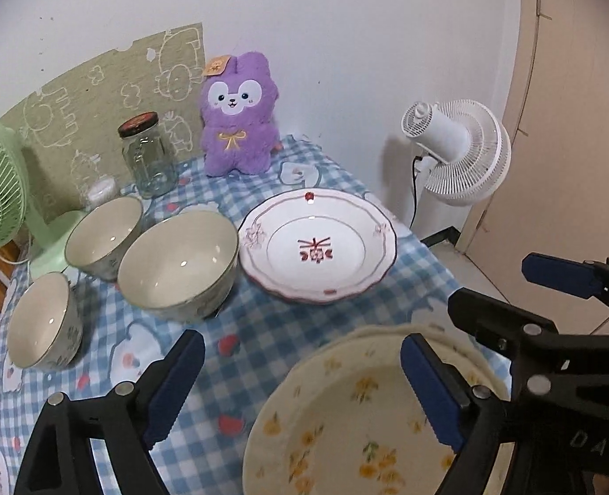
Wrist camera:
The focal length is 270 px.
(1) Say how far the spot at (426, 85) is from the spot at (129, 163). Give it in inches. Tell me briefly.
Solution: The estimated distance from the spot at (129, 163) to the spot at (426, 85) is 29.6 in.
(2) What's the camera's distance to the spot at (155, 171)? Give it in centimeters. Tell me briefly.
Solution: Along the camera's viewing axis, the spot at (155, 171) is 38.8 cm out.
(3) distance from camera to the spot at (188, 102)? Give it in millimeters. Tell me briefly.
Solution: Looking through the camera, the spot at (188, 102) is about 422 mm away.
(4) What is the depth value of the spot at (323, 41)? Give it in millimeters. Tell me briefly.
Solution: In camera coordinates, the spot at (323, 41) has a depth of 441 mm.
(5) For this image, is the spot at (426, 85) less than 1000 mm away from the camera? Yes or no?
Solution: yes
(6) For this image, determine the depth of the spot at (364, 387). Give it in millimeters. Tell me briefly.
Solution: From the viewpoint of this photo, the spot at (364, 387) is 187 mm away.
